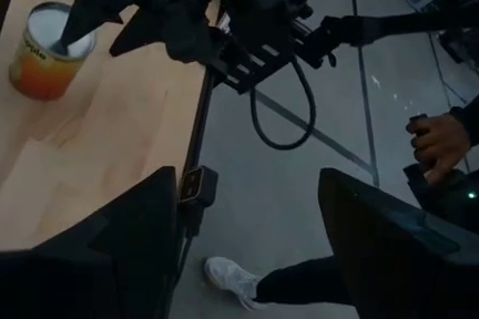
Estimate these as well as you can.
Distance from the end of the fingers to the orange-red can located at (43,68), please. (in m) Answer in a sentence.

The distance from the fingertips to the orange-red can located at (43,68) is 0.338 m.

